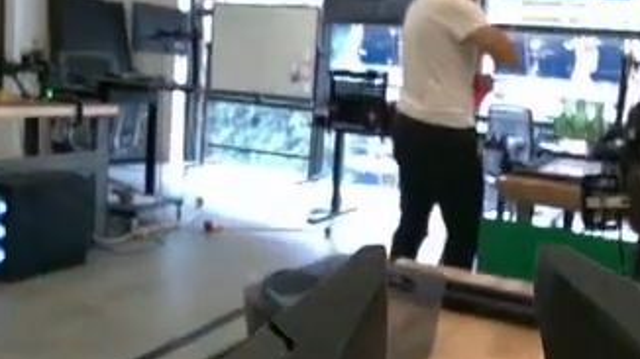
Prompt: Between the surface at [142, 263] and the surface at [199, 69], which is at greater depth? Reply in plain English.
Response: That would be the surface at [199, 69].

Prompt: Between the surface at [364, 36] and the surface at [417, 344], which is at greater depth? Reply in plain English.
Response: That would be the surface at [364, 36].

Prompt: Between the surface at [326, 214] and the surface at [101, 85], which is at greater depth? Reply in plain English.
Response: That would be the surface at [326, 214].

